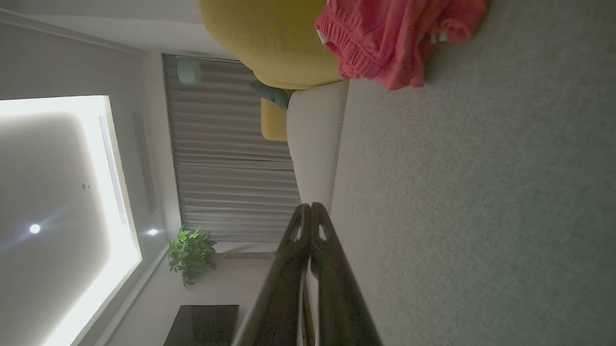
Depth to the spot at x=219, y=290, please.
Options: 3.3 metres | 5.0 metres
3.3 metres

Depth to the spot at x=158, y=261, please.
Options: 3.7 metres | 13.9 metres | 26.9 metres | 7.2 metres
3.7 metres

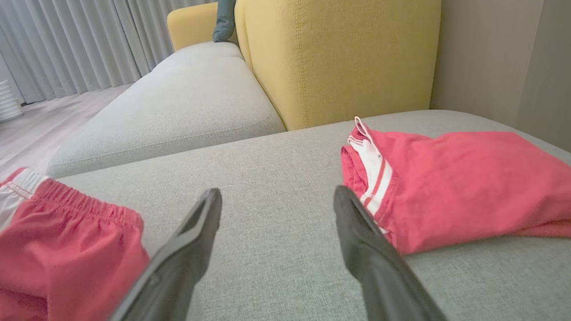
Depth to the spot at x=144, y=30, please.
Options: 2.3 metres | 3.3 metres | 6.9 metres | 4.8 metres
3.3 metres

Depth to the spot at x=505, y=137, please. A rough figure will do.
0.3 metres

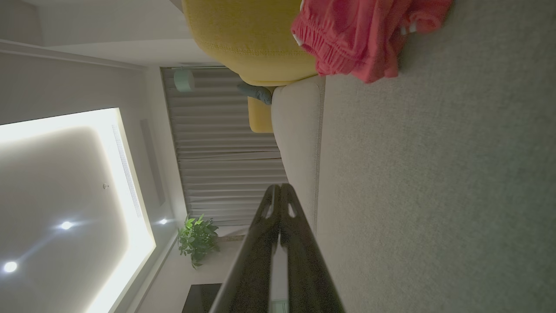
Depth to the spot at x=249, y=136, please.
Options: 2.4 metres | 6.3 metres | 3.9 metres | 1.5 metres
3.9 metres

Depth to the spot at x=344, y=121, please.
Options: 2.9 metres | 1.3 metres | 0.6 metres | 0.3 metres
0.3 metres

